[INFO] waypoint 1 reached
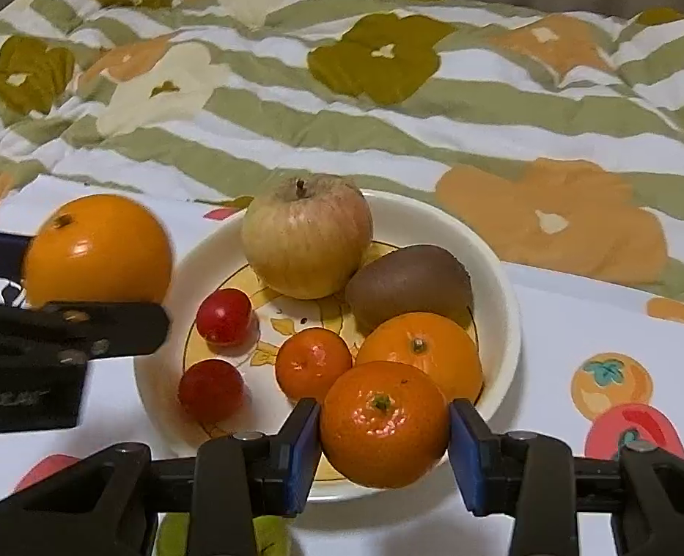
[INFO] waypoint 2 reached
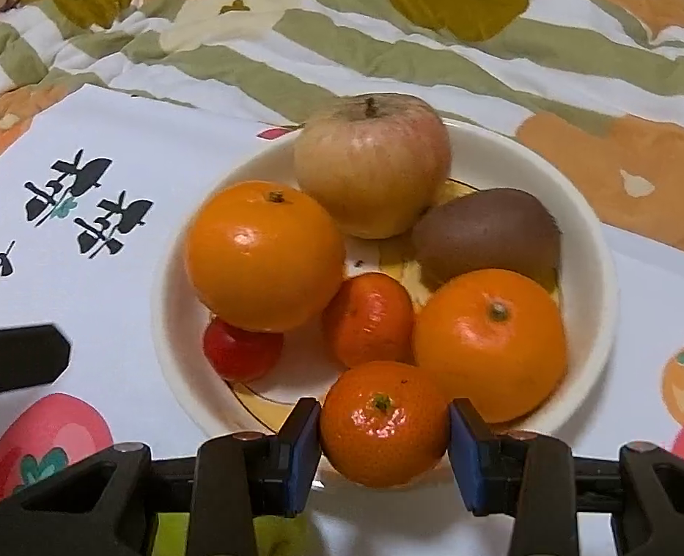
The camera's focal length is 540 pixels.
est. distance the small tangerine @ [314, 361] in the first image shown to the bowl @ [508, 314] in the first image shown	9.8 centimeters.
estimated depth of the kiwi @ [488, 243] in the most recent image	22.1 centimeters.
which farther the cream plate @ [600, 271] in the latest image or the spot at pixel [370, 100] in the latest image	The spot at pixel [370, 100] in the latest image.
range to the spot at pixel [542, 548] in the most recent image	6.0 centimeters.
